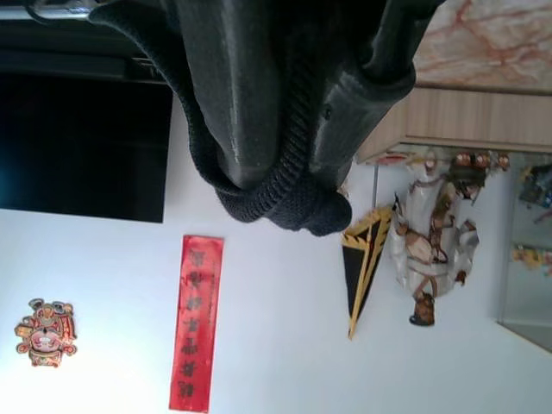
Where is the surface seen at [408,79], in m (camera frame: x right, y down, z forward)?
(0.029, -0.029, 0.073)

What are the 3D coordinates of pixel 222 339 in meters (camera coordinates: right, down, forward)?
(-0.218, 0.518, 1.392)

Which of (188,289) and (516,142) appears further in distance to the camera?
(188,289)

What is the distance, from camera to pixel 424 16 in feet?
0.239

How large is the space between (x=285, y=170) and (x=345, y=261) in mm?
1356

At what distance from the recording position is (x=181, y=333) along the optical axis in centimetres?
139.3

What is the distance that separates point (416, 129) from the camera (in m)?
0.991

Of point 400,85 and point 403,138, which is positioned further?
point 403,138

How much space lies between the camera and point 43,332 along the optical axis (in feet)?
4.605

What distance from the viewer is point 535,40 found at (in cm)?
60.8

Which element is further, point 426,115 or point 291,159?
point 426,115

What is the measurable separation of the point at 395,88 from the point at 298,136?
0.024 metres

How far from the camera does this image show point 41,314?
1.404 m

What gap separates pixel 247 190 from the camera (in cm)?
8.1

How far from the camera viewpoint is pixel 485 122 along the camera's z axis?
3.188 ft

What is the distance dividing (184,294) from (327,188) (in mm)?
1413

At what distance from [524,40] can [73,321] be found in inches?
66.77

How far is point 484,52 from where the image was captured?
0.667m

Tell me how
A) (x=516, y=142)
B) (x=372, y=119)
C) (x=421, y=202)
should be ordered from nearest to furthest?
(x=372, y=119) < (x=516, y=142) < (x=421, y=202)

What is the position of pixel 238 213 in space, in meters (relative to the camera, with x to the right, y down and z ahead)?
(-0.010, 0.000, 0.089)

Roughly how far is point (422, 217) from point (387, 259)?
22.4cm

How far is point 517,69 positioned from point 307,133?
89.3 cm

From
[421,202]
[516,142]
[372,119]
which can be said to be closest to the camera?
[372,119]
